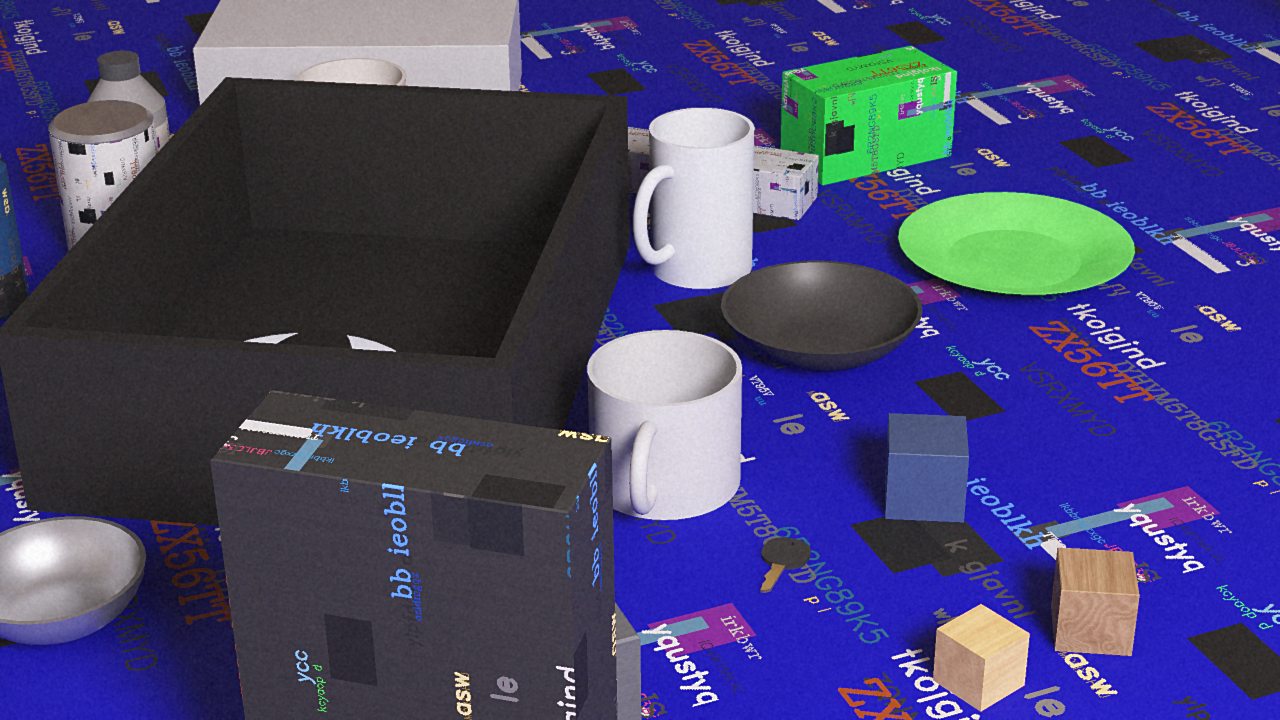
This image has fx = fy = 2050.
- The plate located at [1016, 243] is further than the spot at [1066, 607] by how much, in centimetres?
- approximately 44 cm
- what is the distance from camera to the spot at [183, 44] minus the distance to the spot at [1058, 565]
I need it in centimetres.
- approximately 81 cm
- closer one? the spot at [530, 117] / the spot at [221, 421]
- the spot at [221, 421]
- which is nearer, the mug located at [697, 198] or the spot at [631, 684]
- the spot at [631, 684]
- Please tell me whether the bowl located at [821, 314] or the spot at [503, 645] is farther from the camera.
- the bowl located at [821, 314]
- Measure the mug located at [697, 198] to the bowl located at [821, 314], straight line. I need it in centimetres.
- approximately 12 cm
